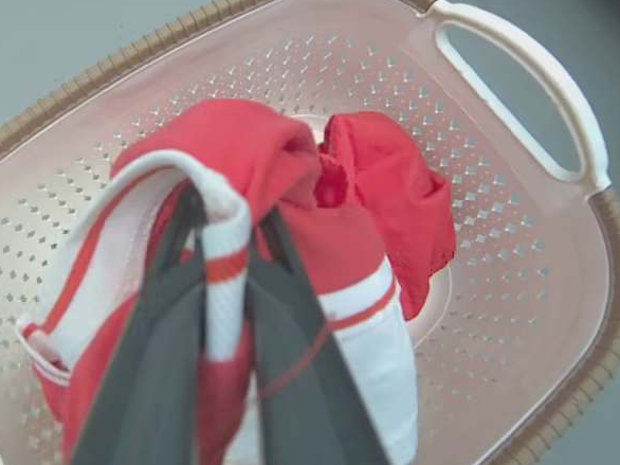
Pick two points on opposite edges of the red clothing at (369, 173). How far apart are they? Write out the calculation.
True span ≈ 10.3 cm
Endpoints: (329, 121), (441, 268)
Span in pixels = √((441 - 329)² + (268 - 121)²) = 185 px
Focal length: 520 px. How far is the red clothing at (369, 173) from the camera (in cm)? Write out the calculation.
Depth = focal length · true span / span in pixels = 520 · 10.3 / 185 = 29.0 cm
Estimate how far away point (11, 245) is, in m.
0.275
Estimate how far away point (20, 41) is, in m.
0.424
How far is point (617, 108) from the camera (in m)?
0.396
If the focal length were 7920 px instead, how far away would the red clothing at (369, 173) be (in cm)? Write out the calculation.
Depth = focal length · true span / span in pixels = 7920 · 10.3 / 185 = 441.0 cm
